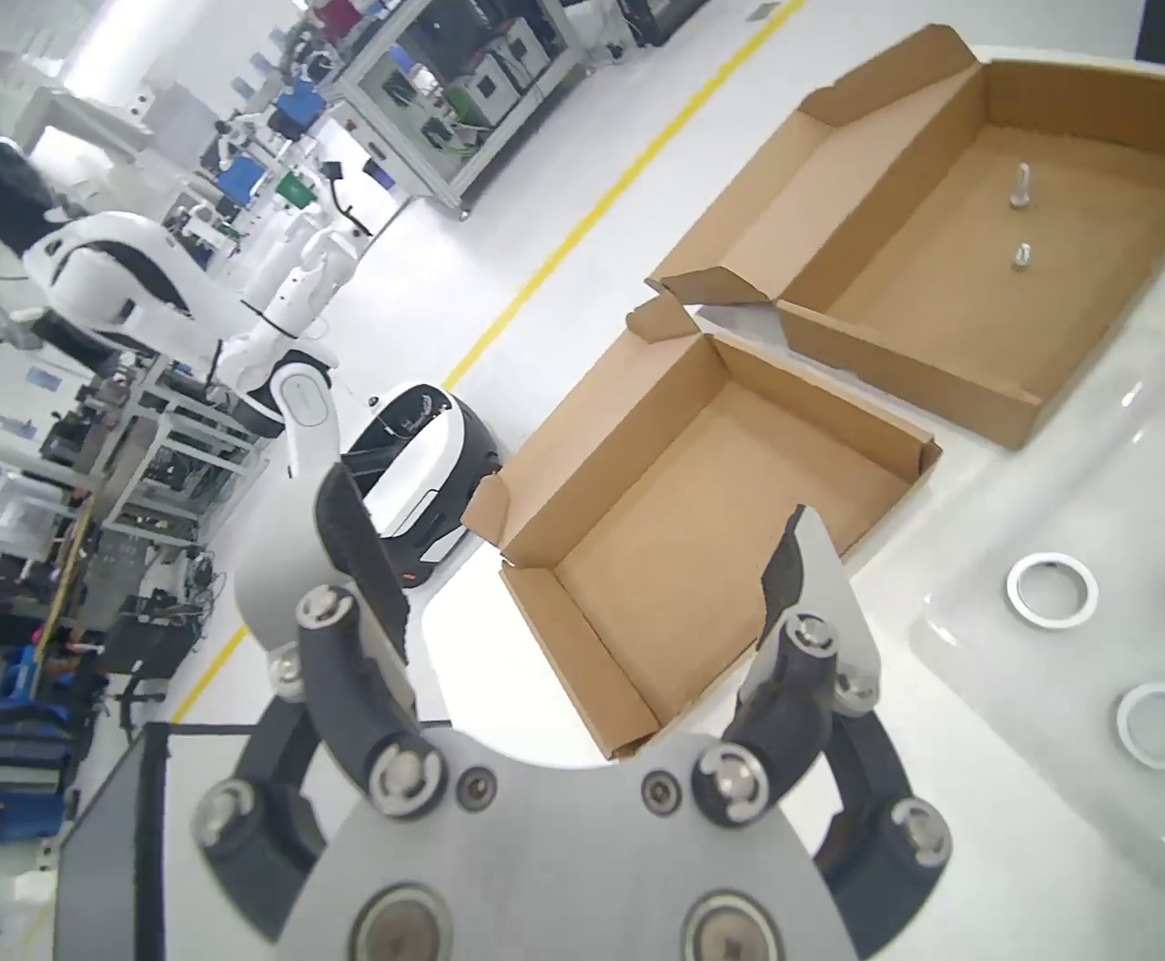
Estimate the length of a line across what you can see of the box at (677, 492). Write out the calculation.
Actual size ≈ 32.5 cm
Opposite edges: (534, 634), (804, 368)
Size in pixels = √((804 − 534)² + (634 − 368)²) = 379 px
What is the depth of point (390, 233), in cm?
336.3
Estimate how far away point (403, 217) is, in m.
3.327
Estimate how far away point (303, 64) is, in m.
2.872
